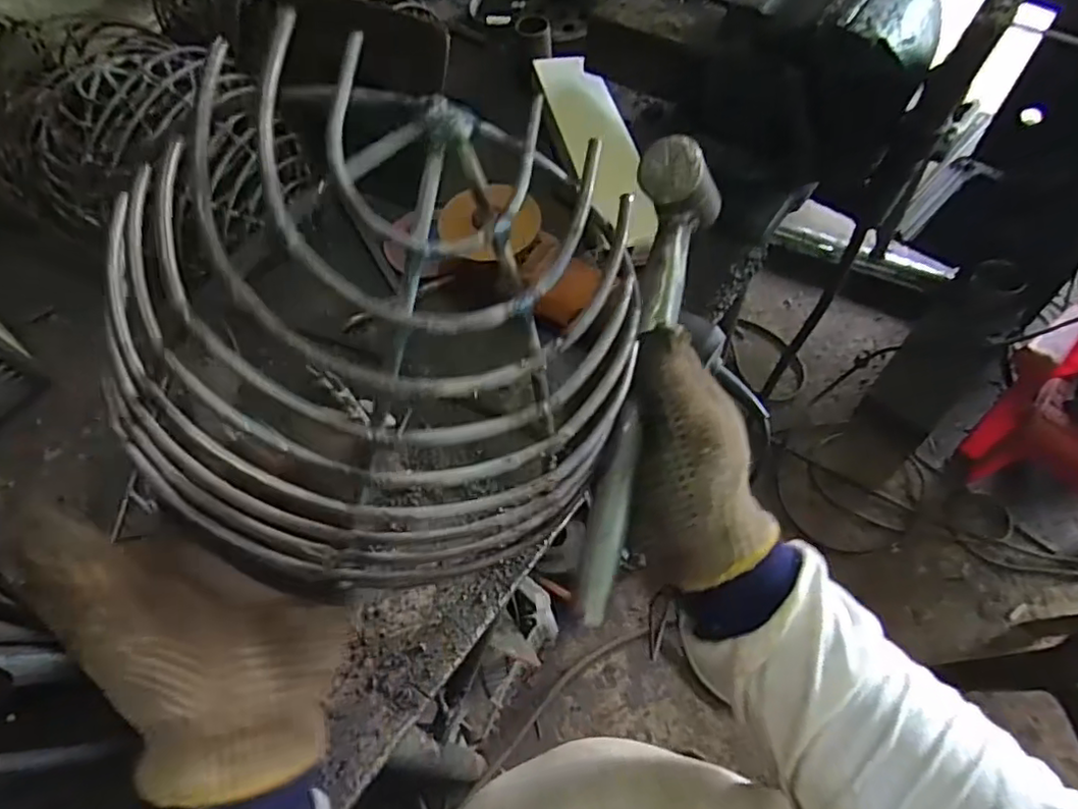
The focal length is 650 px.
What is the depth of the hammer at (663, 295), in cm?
33.8
